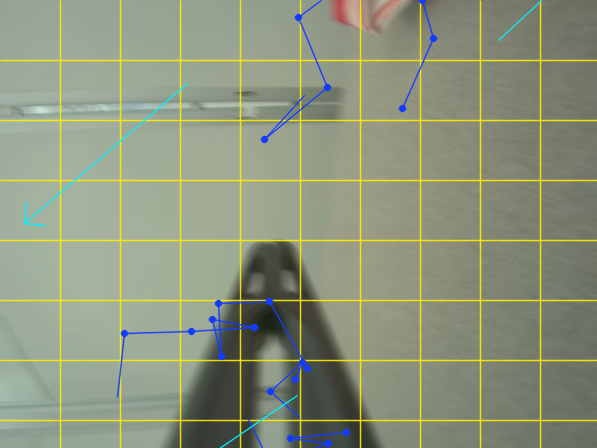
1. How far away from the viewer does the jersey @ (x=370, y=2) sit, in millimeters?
Maybe 226 mm.
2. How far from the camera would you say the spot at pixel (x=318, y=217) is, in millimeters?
I'd say 860 mm.
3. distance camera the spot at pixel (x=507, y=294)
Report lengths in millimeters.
About 178 mm from the camera.
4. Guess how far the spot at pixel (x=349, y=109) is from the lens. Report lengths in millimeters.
Estimated at 390 mm.
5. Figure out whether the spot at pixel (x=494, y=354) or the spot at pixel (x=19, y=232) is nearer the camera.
The spot at pixel (x=494, y=354) is closest.
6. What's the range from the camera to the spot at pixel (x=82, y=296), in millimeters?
826 mm from the camera.
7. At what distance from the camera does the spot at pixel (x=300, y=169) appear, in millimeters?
Depth: 787 mm.
